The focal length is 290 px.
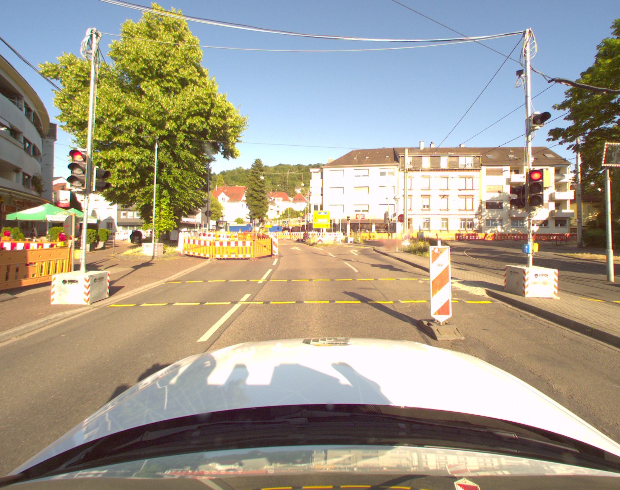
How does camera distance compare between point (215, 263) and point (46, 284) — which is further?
point (215, 263)

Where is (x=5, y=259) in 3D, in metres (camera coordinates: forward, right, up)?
(7.03, -7.01, -0.31)

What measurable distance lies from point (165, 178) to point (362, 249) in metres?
14.2

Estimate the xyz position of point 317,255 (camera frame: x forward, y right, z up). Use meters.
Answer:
(18.01, 0.53, -0.60)

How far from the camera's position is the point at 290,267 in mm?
12119

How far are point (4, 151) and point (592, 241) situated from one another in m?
44.5

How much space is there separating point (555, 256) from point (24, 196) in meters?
34.9

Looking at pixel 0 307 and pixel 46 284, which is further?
pixel 46 284

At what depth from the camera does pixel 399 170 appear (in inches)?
1820

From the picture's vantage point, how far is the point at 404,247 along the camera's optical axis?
20364mm

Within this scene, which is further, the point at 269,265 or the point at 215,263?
the point at 215,263

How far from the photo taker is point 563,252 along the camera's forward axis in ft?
67.3

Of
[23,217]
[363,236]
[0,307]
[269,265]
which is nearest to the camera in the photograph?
[0,307]

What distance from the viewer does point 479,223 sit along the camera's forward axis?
4541 centimetres

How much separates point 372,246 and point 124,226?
57.3 metres

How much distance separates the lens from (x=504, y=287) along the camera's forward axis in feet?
22.4

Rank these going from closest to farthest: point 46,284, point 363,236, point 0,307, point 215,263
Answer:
point 0,307, point 46,284, point 215,263, point 363,236

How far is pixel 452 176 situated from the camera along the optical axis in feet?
149

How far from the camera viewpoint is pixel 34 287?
8163mm

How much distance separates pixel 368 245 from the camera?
93.2ft

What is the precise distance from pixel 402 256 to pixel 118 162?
14980mm

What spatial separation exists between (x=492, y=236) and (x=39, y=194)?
5140 centimetres

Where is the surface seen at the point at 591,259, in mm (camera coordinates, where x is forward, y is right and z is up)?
(15151, 15341, -754)
